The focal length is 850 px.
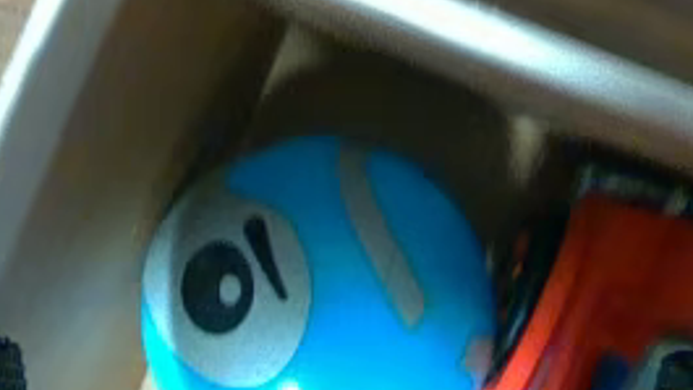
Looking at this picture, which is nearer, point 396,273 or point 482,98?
point 396,273

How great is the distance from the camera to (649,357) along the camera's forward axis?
0.115 m

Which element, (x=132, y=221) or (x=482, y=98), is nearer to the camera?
(x=132, y=221)

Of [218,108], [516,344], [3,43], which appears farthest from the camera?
[3,43]

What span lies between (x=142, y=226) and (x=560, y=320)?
2.68 inches

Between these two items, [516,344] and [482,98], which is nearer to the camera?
[516,344]

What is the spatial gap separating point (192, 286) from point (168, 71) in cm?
3.3

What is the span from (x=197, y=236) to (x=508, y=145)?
0.072 metres

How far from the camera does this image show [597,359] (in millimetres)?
125

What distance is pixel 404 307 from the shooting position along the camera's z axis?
0.129 meters

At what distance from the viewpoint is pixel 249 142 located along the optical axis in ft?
0.592

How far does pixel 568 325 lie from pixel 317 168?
45 mm

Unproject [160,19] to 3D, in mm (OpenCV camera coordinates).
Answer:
(-25, -23, 110)

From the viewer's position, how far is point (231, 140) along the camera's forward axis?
0.564 feet

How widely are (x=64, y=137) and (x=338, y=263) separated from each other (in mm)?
48

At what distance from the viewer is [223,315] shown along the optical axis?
0.423 ft

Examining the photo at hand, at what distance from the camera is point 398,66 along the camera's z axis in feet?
0.576

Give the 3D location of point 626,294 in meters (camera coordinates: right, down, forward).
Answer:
(0.041, 0.014, 0.128)

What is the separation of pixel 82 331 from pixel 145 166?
27 millimetres

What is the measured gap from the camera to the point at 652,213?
0.442 feet

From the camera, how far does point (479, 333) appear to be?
0.135 metres

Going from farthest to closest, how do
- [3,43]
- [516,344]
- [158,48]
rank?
[3,43] → [516,344] → [158,48]

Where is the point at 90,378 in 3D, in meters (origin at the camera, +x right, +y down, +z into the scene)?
(-0.044, 0.031, 0.149)
